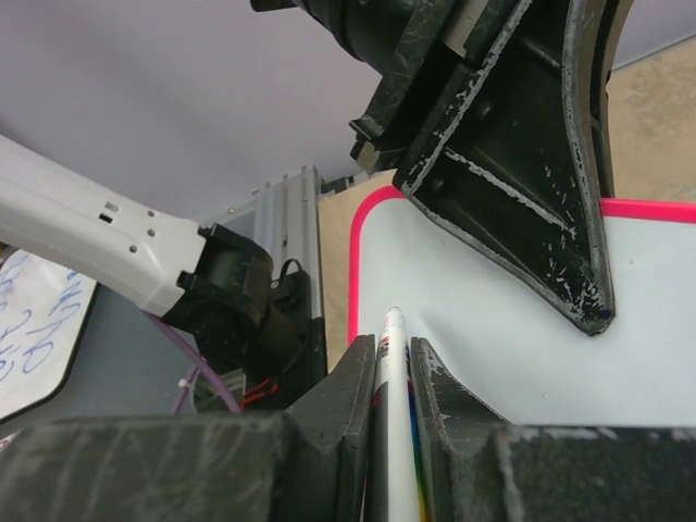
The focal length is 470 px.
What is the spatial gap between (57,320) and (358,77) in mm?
521

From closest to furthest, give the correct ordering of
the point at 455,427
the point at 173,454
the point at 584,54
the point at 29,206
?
1. the point at 173,454
2. the point at 455,427
3. the point at 584,54
4. the point at 29,206

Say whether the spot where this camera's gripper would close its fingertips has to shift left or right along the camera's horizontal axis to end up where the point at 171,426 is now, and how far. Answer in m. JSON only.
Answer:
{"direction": "left", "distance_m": 0.028}

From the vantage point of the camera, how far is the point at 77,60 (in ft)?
1.81

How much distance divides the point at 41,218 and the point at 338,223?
32.1 centimetres

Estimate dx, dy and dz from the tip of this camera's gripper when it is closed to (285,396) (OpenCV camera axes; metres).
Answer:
(-0.071, 0.095, 0.290)

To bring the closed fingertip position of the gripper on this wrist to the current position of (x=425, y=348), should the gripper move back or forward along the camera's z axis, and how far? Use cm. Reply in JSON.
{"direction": "back", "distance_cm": 2.1}

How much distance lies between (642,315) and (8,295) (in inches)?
36.96

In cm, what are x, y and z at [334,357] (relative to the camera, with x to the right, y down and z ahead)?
(-1.2, 9.3, 45.7)

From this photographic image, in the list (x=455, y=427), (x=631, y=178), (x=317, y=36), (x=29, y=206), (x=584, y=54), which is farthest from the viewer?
(x=317, y=36)

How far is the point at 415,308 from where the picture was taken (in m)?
0.19

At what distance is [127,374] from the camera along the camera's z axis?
0.56m

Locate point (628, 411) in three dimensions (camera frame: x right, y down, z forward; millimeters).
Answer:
(92, 50, 145)

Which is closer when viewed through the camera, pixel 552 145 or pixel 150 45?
pixel 552 145

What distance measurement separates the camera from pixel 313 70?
1.877 feet

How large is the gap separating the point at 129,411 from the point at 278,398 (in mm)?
192

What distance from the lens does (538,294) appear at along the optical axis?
156 millimetres

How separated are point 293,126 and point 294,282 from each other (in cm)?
22.0

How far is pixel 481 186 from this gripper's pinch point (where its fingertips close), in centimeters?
6.3

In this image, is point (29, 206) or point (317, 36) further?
point (317, 36)

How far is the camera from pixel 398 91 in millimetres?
146

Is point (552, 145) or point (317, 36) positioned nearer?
point (552, 145)

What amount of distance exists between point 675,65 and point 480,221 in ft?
1.61

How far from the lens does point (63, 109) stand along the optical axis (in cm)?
59.1

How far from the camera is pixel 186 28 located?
0.53 meters

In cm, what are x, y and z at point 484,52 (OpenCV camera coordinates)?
(4.0, -6.0, 13.3)

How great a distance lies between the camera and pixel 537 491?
31mm
